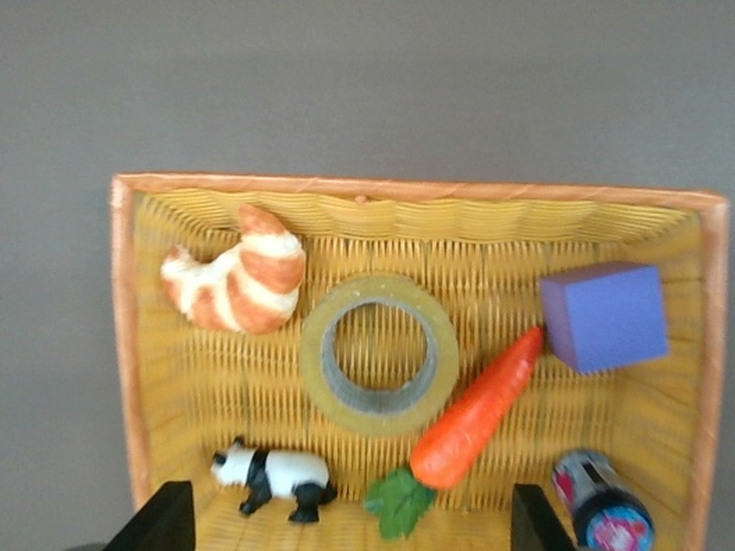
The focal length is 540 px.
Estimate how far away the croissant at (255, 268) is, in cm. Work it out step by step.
Real size ≈ 9.6 cm
Opposite edges: (184, 313), (299, 242)
Apparent size = √((299 − 184)² + (313 − 242)²) = 135 px
Depth = focal length × real size ÷ apparent size = 540 × 9.6 ÷ 135 = 38.4 cm
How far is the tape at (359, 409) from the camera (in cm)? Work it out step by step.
Real size ≈ 11.1 cm
Opposite edges: (379, 275), (379, 434)
Apparent size = 434 − 275 = 159 px
Depth = focal length × real size ÷ apparent size = 540 × 11.1 ÷ 159 = 37.7 cm
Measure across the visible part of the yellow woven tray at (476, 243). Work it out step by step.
Real size ≈ 40.2 cm
Opposite edges: (120, 375), (720, 395)
Apparent size = √((720 − 120)² + (395 − 375)²) = 600 px
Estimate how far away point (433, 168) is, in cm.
39.9
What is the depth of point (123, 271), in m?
0.36
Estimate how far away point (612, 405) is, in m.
0.42
